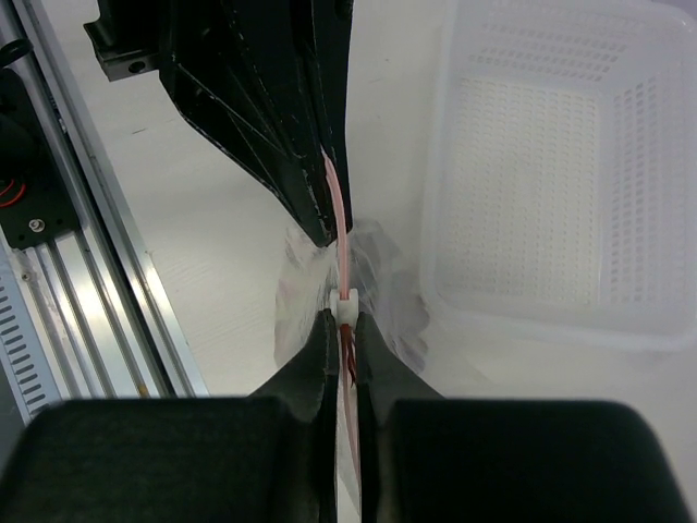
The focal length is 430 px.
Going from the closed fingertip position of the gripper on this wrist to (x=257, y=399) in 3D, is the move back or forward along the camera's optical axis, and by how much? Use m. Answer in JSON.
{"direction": "back", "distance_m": 0.114}

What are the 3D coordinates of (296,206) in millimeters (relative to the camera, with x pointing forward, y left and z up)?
(164, 22, 23)

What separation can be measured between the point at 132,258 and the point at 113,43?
35.0 cm

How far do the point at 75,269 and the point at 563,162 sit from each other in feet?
1.821

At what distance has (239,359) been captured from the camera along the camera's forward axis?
44.4 centimetres

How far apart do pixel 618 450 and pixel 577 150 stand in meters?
0.549

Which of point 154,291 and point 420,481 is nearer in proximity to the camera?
point 420,481

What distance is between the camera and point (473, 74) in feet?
1.642

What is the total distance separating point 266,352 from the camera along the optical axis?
0.447 m

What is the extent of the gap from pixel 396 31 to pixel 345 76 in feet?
1.428

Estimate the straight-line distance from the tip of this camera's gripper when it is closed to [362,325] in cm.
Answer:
2.1

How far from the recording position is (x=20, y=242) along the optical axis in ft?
1.438

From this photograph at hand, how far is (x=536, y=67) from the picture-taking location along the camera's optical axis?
49.3 cm

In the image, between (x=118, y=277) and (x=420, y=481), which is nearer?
(x=420, y=481)

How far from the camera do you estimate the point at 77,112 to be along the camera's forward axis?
47.1cm

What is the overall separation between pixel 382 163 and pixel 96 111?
326 millimetres

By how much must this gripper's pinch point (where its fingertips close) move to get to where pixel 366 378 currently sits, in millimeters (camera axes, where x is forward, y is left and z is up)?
(-61, -5, -4)

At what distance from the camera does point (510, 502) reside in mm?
30

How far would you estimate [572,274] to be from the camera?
18.82 inches

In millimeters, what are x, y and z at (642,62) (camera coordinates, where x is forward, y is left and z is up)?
(455, -312, 220)

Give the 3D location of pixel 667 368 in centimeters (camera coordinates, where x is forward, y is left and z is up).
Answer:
(47.2, -35.2, -11.5)

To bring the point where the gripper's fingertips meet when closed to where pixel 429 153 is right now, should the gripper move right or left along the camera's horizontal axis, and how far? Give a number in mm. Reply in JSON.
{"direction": "right", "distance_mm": 71}

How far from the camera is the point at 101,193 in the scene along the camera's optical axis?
0.460 metres

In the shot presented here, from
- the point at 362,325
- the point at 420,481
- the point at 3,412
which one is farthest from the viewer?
the point at 3,412

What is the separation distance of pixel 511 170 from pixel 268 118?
41.5 cm

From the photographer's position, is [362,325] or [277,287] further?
[277,287]

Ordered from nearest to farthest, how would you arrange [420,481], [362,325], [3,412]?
[420,481] → [362,325] → [3,412]
